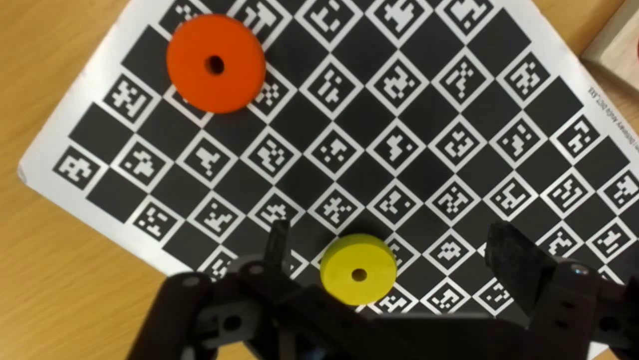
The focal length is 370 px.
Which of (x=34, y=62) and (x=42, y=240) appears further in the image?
(x=42, y=240)

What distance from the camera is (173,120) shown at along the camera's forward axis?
0.509 ft

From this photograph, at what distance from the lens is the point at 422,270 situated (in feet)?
0.614

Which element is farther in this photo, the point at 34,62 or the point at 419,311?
the point at 419,311

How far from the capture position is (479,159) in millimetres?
169

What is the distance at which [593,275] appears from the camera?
0.112 m

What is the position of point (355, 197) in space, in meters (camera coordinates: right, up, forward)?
(0.016, -0.007, 0.172)

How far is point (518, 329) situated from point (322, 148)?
0.101 metres

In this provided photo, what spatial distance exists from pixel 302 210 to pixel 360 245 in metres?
0.031

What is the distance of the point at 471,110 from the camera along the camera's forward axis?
16.1 cm

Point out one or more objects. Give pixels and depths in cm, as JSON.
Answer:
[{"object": "checkered board", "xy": [345, 150], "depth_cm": 16.4}]

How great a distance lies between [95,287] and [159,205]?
8.4 cm

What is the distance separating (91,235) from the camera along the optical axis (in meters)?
0.195

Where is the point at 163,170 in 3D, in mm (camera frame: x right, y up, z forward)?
(-70, 5, 162)

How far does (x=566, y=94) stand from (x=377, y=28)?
8.9cm

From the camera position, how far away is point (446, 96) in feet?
0.519

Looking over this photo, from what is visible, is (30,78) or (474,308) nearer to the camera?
(30,78)

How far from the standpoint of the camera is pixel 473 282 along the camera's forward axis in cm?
19.1
